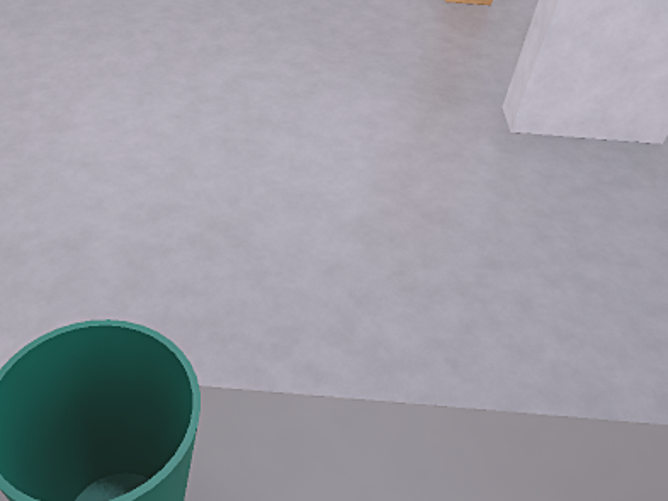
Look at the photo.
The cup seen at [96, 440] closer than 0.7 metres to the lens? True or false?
True.

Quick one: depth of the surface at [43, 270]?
Approximately 1.47 metres.

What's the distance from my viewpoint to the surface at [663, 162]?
Approximately 2.04 metres.

